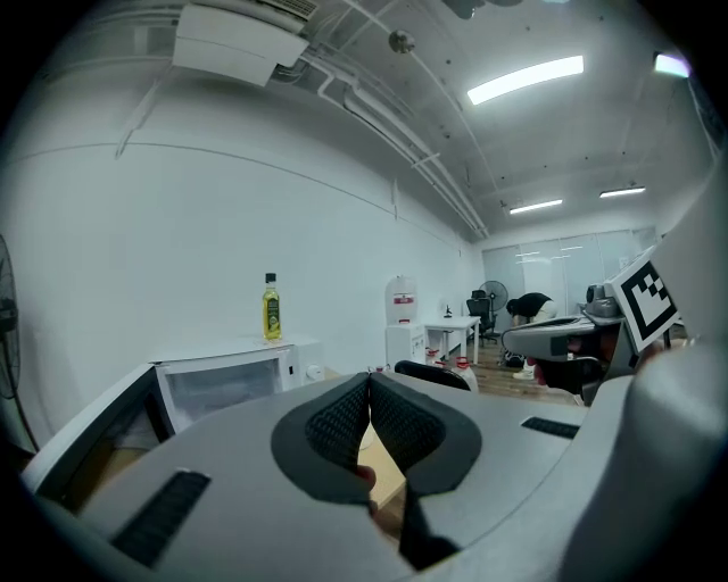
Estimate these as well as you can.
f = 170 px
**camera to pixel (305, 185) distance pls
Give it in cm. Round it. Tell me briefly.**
Roughly 121 cm from the viewpoint.

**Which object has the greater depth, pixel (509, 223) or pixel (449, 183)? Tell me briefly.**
Probably pixel (509, 223).

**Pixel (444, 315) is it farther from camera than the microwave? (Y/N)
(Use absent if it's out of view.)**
Y

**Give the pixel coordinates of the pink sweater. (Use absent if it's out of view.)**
absent

